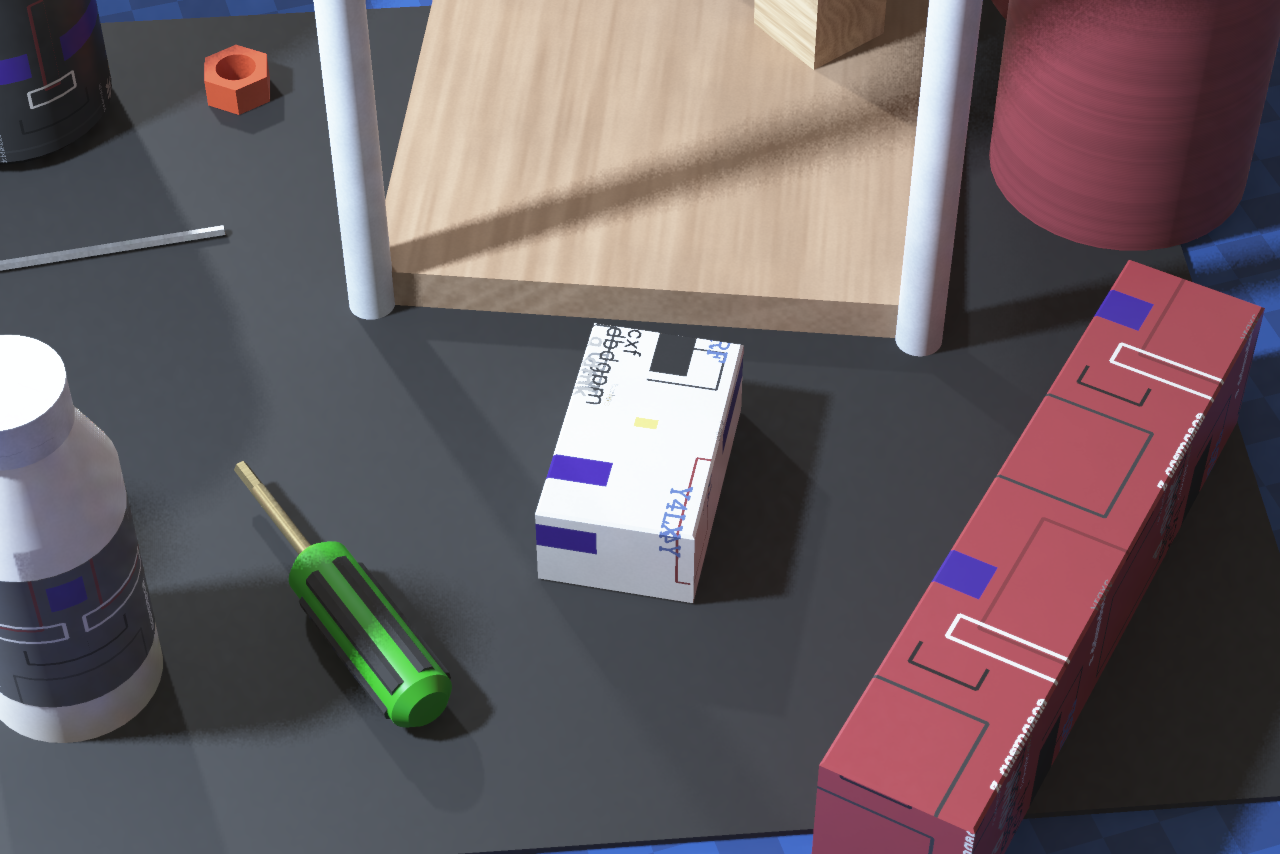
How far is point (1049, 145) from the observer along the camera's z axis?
29.76 inches

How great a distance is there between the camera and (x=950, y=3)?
650 mm

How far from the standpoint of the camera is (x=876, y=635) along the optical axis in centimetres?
67.5

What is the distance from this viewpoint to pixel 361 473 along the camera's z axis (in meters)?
0.71

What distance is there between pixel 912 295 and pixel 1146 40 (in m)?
0.09

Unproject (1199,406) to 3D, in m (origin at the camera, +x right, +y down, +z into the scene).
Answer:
(0.143, -0.005, 0.666)

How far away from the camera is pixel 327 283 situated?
2.502 feet

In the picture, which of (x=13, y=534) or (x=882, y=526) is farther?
(x=882, y=526)

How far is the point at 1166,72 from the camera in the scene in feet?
2.37

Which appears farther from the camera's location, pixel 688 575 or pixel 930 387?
pixel 930 387

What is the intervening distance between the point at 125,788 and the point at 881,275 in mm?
257

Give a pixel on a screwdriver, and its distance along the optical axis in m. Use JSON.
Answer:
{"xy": [361, 622], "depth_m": 0.655}

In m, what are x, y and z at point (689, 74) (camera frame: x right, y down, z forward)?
(0.015, -0.109, 0.806)

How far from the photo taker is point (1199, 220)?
0.77m

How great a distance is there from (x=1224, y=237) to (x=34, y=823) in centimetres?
38.3

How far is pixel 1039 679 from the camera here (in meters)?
0.61

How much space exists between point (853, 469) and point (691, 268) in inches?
3.13

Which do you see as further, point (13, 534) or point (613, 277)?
point (613, 277)
